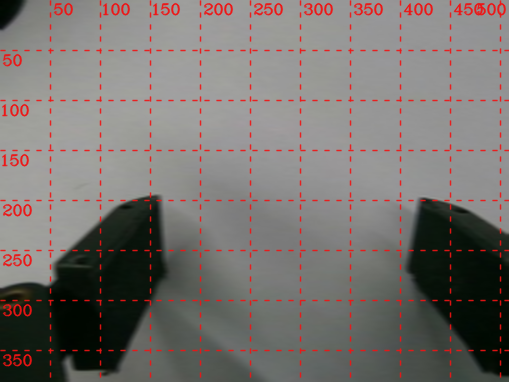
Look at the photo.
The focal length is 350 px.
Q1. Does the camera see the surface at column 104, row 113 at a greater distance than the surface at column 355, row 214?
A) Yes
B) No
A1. A) Yes

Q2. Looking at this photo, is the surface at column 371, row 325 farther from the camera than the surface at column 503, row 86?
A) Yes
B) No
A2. B) No

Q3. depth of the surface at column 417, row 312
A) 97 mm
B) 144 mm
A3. A) 97 mm

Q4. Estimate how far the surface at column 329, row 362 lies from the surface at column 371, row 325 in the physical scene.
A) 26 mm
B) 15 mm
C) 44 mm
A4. B) 15 mm

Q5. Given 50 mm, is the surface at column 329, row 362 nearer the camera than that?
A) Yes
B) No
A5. B) No

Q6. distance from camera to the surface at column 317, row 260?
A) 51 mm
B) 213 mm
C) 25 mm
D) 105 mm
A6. D) 105 mm

